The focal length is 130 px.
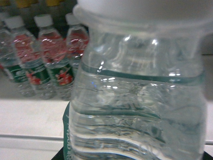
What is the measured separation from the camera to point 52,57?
302mm

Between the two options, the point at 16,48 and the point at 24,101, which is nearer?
the point at 16,48

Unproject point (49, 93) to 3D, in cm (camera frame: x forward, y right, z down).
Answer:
(39.0, -17.4, 3.1)

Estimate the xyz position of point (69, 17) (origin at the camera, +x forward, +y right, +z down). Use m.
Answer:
(0.259, -0.077, -0.129)

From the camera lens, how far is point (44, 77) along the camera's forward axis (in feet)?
1.16

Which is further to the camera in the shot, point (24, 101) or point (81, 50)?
point (24, 101)

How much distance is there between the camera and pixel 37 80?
1.146ft

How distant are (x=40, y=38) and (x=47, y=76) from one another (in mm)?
108

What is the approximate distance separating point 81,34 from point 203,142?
320 mm

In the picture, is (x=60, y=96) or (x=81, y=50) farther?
(x=60, y=96)

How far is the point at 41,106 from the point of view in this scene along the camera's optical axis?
0.38m

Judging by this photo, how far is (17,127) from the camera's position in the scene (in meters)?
0.33

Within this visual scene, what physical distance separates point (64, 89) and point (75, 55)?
4.49 inches

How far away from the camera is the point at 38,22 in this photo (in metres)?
0.27

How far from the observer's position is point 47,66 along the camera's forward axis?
0.32 meters

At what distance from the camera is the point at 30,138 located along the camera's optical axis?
31.3 cm

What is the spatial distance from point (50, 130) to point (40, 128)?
2.7 cm
